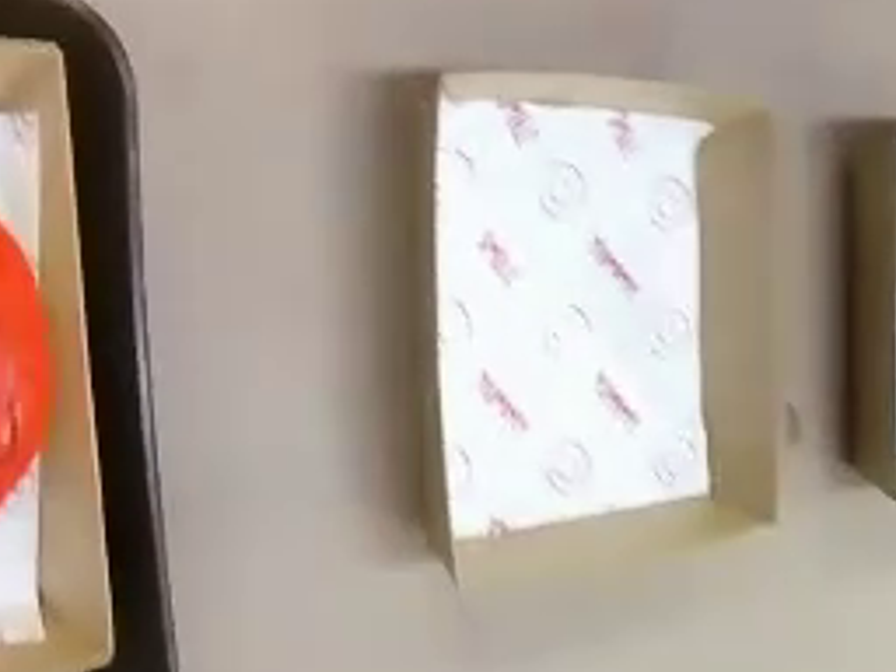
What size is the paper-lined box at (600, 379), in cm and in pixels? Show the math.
Actual span ~ 15.3 cm
Endpoints: (594, 79), (604, 562)
Apparent span = sqrt((604 - 594)**2 + (562 - 79)**2) = 483 px
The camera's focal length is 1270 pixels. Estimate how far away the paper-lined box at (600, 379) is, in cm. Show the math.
Distance = focal length * actual span / apparent span = 1270 * 15.3 / 483 = 40.2 cm
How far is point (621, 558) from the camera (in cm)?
40.6
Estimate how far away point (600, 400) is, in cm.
41.1
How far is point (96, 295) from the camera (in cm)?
28.2
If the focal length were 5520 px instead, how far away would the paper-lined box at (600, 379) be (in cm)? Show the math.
Distance = focal length * actual span / apparent span = 5520 * 15.3 / 483 = 174.9 cm
